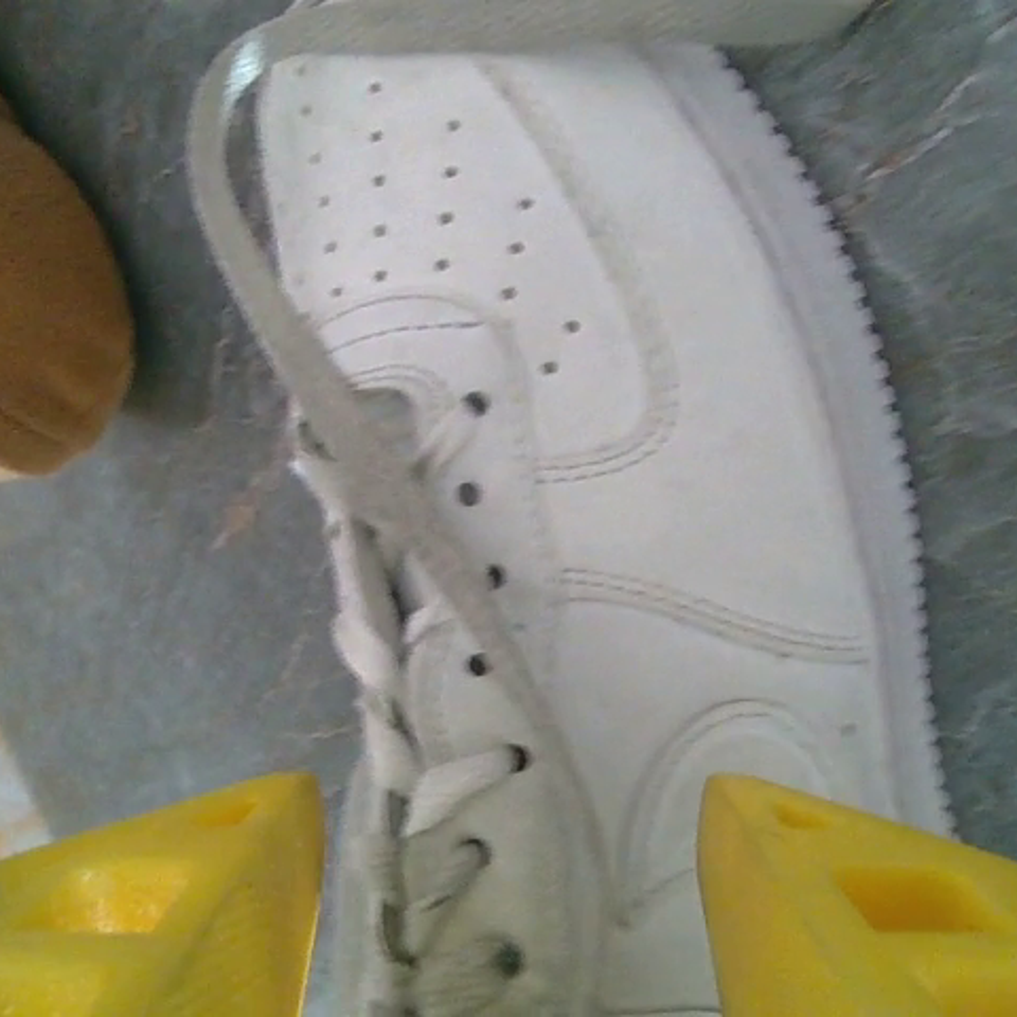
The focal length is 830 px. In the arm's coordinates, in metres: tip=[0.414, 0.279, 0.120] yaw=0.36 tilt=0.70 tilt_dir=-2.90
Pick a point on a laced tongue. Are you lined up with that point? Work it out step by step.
Laced tongue: at (429, 742)
Going straight down, the gripper lands at: (690, 660)
Offset right in the picture: about -0.026 m
Offset up in the picture: about -0.010 m
Picture right, in the arm's axes = (cos(yaw), sin(yaw)) = (cos(0.36), sin(0.36)) = (0.936, 0.352)
Picture up, in the arm's axes = (-sin(yaw), cos(yaw)) = (-0.352, 0.936)
Move = offset right * picture right + offset up * picture up = -0.026 * (0.936, 0.352) + (-0.010) * (-0.352, 0.936) = (-0.021, -0.019) m
Goal = tip + move = (0.414, 0.279) + (-0.021, -0.019) = (0.393, 0.260) m
Length of the move = sqrt((-0.021)^2 + (-0.019)^2) = 0.028 m
Lined up (within 0.02 m)? 0.028 >= 0.02, so no
